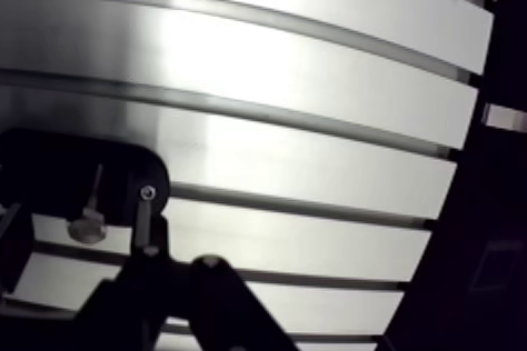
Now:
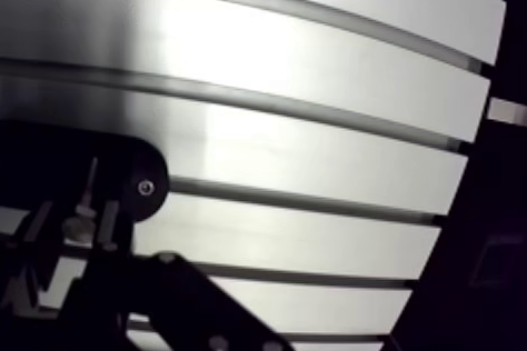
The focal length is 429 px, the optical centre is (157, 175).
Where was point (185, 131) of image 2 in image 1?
[186, 140]
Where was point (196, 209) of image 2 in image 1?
[195, 213]
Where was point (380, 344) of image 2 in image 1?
[374, 345]
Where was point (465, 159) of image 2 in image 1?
[454, 165]
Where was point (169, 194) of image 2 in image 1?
[170, 199]
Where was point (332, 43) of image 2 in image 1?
[325, 56]
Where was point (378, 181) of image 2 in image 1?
[370, 187]
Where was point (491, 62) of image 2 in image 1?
[479, 73]
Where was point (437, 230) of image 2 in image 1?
[428, 234]
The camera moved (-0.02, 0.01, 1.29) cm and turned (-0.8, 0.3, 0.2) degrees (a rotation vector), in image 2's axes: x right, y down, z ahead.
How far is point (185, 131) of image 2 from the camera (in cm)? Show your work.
In image 1: (186, 140)
Lens distortion: small
Without the rotation = (186, 140) rotated by (0.8, -0.3, -0.2) degrees = (184, 134)
Parallax in y = 134 − 131 = 3 px, too small to triangulate
Estimated depth ≈ 20.9 cm
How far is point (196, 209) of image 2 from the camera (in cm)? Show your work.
In image 1: (195, 213)
Lens distortion: small
Without the rotation = (195, 213) rotated by (0.8, -0.3, -0.2) degrees = (193, 207)
Parallax in x = 193 − 196 = -3 px, too small to triangulate
Estimated depth ≈ 22.6 cm
